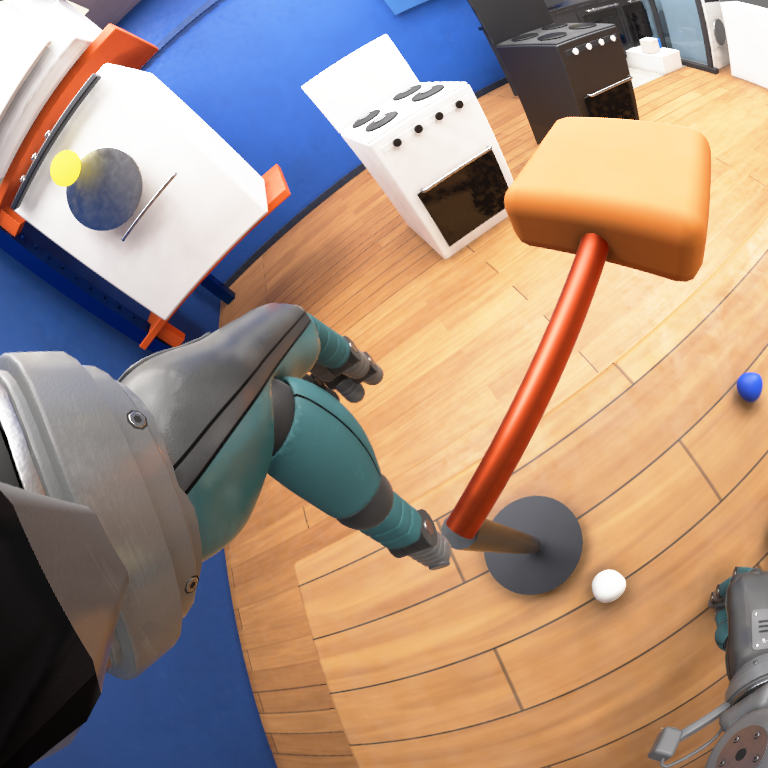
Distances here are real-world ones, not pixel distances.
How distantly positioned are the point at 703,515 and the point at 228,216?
6.677 ft

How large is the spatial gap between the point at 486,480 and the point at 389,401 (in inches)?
61.59

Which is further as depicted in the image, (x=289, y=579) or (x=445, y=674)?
(x=289, y=579)

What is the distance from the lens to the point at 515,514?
0.393 meters

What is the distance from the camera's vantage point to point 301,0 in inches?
71.04

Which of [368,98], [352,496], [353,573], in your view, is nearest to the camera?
[352,496]

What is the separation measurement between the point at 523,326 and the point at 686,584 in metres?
1.379

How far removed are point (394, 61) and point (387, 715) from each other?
2644mm

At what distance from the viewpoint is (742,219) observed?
38.42 inches

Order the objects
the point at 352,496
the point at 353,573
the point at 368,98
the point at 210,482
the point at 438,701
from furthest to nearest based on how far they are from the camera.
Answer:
the point at 368,98 > the point at 353,573 > the point at 438,701 > the point at 352,496 > the point at 210,482

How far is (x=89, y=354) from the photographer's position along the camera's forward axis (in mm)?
1743

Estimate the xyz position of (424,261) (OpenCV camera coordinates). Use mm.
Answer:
(252, -762, 2079)

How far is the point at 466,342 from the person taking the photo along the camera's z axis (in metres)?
1.635

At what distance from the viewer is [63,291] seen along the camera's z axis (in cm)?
154.7

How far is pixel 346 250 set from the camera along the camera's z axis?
8.745 ft

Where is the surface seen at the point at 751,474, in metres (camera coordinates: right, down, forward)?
(0.446, 0.110, 0.245)

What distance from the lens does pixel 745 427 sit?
27.0cm

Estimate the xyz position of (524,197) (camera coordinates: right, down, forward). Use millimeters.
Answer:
(84, -112, 178)

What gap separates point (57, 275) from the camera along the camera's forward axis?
1.460 meters

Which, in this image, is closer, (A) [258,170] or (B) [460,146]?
(B) [460,146]

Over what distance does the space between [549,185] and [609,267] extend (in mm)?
1605

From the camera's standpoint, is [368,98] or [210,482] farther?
[368,98]

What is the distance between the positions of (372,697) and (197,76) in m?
4.192
